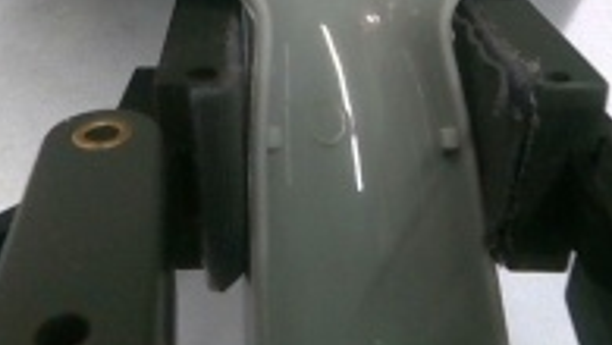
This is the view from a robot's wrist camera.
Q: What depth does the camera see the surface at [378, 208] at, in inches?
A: ~3.4 in.
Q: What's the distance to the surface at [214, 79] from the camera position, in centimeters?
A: ~8.1 cm.
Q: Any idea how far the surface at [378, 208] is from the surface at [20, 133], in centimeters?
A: ~6.2 cm.
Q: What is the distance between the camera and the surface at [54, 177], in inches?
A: ~2.8 in.
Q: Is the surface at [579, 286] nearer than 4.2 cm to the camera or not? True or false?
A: False.
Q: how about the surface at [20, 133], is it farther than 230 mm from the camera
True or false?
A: False.
